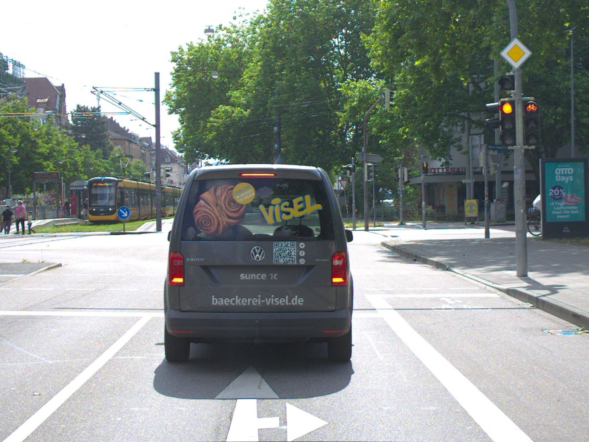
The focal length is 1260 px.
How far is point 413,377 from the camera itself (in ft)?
36.1

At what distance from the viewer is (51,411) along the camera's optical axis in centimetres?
904

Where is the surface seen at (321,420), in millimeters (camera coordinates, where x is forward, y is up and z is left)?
(8711, -1367, -189)

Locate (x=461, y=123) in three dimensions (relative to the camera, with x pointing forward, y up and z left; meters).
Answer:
(76.48, 5.88, -10.10)

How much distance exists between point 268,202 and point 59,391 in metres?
2.49

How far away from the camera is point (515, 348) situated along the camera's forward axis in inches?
512

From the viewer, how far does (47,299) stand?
60.6 feet

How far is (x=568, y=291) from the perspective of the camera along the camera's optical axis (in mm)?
18417

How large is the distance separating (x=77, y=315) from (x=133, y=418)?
7.46m

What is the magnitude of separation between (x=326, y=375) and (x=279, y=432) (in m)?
2.77

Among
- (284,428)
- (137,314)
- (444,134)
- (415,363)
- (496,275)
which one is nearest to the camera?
(284,428)

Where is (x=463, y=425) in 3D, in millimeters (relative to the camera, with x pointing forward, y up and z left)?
(8616, -1388, -1153)

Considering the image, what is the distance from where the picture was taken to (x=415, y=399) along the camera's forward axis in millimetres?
9752

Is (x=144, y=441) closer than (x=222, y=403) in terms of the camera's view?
Yes

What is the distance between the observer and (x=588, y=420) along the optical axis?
345 inches

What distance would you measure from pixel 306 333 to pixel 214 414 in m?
2.18

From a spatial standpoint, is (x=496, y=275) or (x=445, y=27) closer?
(x=496, y=275)

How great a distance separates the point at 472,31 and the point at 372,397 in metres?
36.9

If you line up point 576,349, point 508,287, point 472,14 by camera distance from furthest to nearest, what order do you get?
point 472,14
point 508,287
point 576,349

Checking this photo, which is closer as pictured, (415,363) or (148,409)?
(148,409)

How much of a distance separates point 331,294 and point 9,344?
3982mm

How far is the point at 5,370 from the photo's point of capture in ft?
36.5

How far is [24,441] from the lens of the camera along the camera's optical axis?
7.88 m
